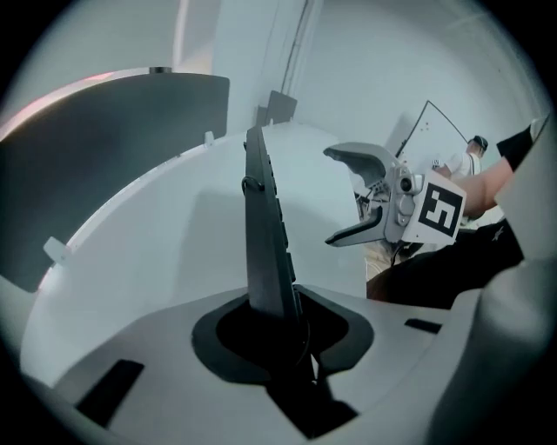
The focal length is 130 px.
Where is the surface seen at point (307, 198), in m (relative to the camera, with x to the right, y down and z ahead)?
(0.078, -0.062, 0.339)

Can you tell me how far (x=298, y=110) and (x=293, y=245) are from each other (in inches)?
67.67

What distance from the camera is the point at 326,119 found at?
1.28m

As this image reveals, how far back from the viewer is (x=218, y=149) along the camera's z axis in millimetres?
413

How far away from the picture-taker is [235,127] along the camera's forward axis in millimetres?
640

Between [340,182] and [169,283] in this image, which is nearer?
[169,283]

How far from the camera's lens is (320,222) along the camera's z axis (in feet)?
0.96

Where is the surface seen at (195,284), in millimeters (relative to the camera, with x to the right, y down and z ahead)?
(-112, 85, 151)

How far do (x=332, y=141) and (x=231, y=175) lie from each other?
114.0 centimetres

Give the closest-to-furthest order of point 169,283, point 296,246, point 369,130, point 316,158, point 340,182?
point 169,283
point 296,246
point 340,182
point 316,158
point 369,130

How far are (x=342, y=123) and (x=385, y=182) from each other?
1.71m

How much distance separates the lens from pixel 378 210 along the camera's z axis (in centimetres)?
15.8

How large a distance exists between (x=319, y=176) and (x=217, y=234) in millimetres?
393

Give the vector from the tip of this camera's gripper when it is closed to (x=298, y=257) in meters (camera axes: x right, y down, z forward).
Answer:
(0.028, 0.008, 0.111)

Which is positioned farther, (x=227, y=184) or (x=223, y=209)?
(x=227, y=184)

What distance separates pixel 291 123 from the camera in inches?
44.14

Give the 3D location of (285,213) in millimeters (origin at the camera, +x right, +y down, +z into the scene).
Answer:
(17, -19, 282)

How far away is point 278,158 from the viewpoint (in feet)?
1.52

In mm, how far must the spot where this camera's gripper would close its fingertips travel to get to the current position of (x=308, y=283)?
102

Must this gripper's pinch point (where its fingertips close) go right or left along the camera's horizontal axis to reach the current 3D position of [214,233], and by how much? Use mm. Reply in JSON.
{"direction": "left", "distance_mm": 116}

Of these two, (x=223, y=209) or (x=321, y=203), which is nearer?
(x=223, y=209)

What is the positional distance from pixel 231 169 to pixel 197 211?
0.587 feet

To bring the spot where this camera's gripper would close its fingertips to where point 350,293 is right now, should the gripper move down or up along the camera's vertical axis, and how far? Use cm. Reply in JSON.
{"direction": "down", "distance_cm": 7.2}

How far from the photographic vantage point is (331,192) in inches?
15.52

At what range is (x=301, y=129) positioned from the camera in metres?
1.04

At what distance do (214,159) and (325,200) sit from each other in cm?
35.6

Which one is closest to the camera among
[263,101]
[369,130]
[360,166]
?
[360,166]
